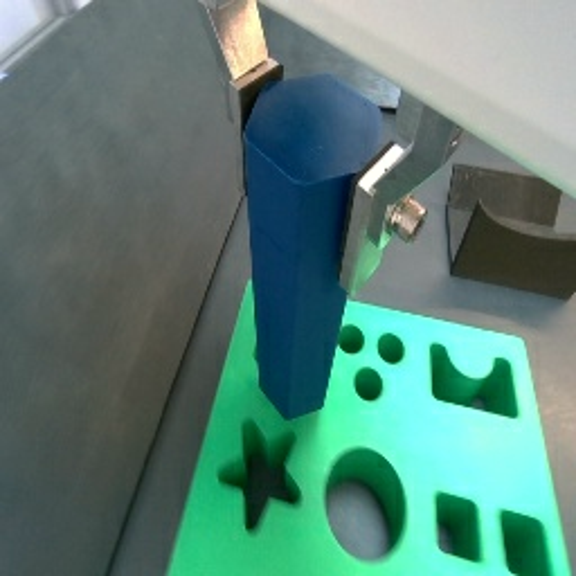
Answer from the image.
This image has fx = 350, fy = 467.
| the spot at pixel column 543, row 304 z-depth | 35.9cm |
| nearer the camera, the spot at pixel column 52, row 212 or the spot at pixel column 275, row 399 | the spot at pixel column 275, row 399 |
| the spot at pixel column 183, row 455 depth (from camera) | 29.1cm |
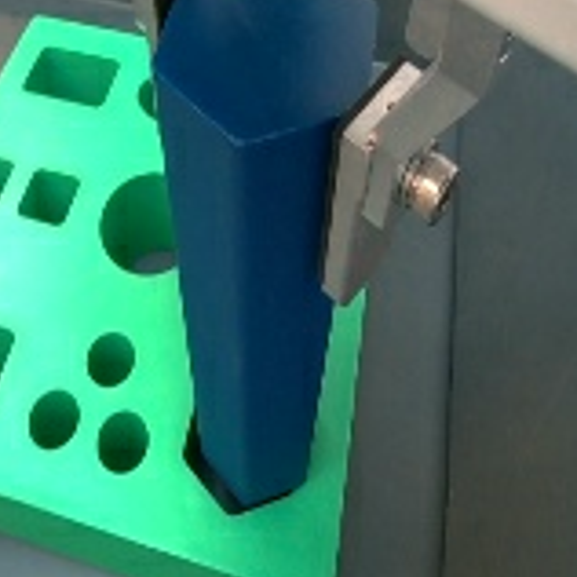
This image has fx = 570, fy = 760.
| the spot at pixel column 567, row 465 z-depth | 25.1cm |
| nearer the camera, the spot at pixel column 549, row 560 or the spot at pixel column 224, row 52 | the spot at pixel column 224, row 52 |
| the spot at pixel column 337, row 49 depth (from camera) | 12.1cm |
